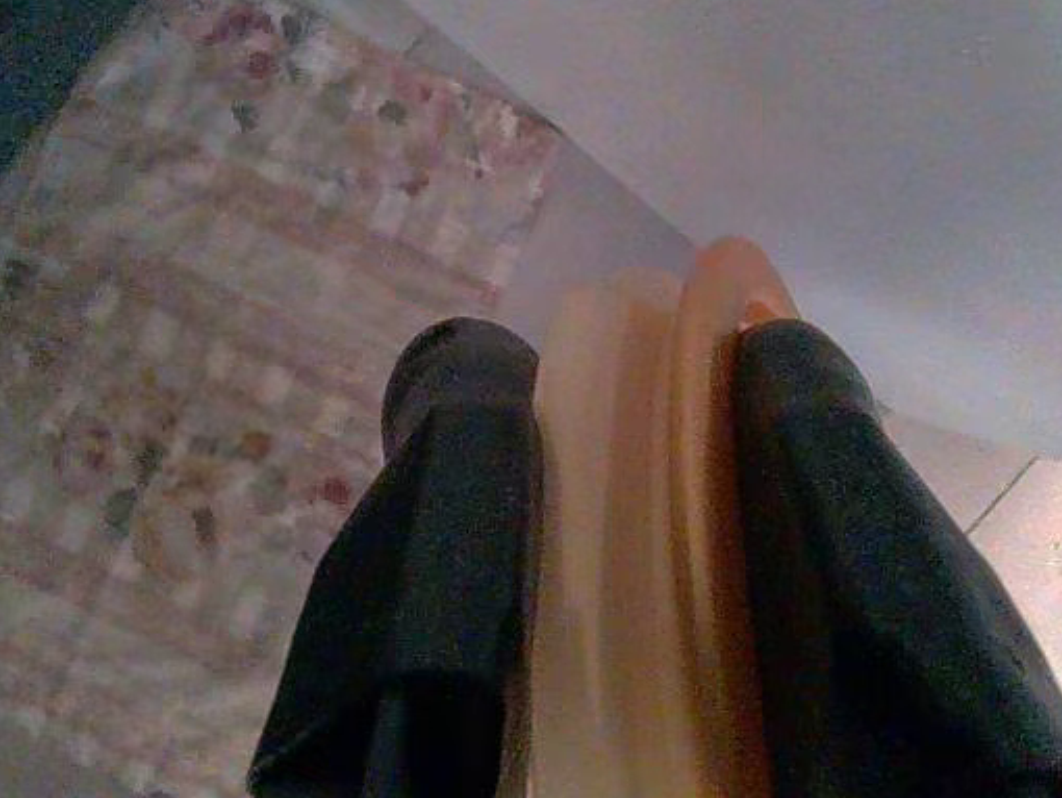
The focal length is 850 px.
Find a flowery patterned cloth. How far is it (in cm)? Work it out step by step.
Location: (263, 198)
Opposite edges: (20, 721), (353, 38)
Apparent size = √((353 − 20)² + (721 − 38)²) = 760 px
True size ≈ 63.6 cm
Distance = focal length × true size / apparent size = 850 × 63.6 / 760 = 71.1 cm
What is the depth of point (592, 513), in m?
0.07
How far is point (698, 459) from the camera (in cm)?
7.3
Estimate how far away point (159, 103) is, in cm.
69.9
